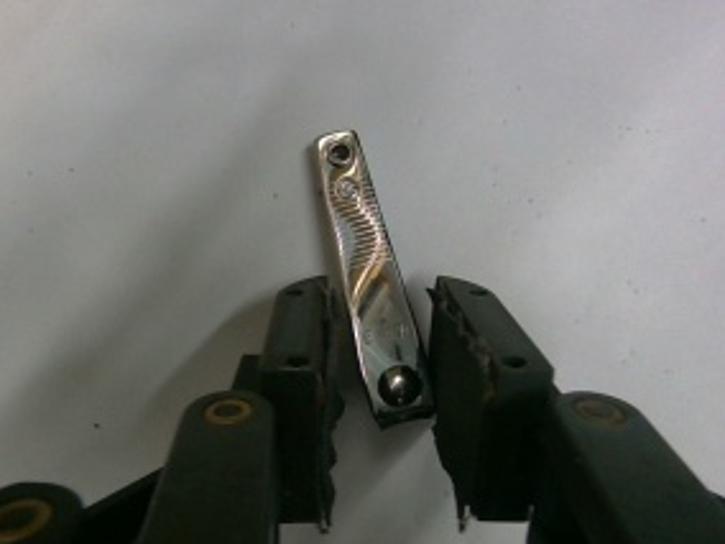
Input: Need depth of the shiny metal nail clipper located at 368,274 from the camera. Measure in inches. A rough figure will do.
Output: Around 4 inches.
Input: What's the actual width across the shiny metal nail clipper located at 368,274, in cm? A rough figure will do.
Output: Around 1 centimeter.
